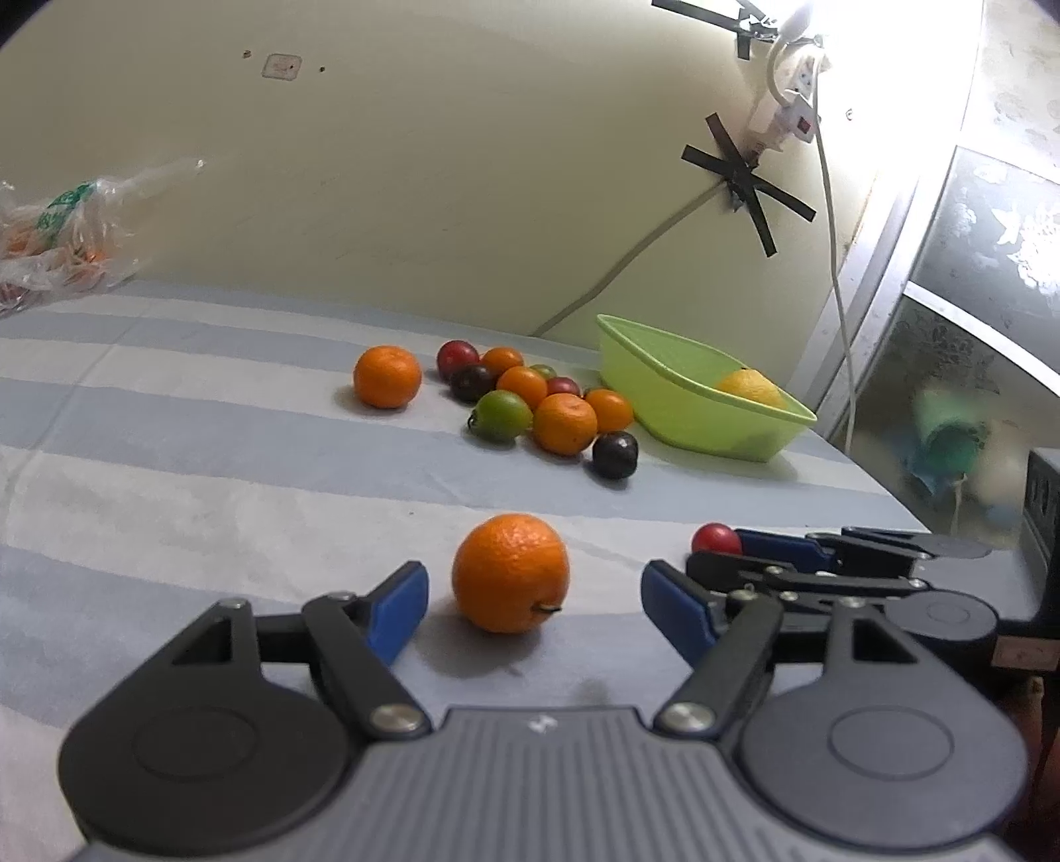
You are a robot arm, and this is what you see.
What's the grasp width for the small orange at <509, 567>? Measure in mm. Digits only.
36

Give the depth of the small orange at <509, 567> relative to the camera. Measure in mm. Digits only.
144

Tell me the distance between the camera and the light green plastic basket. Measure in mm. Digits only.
337

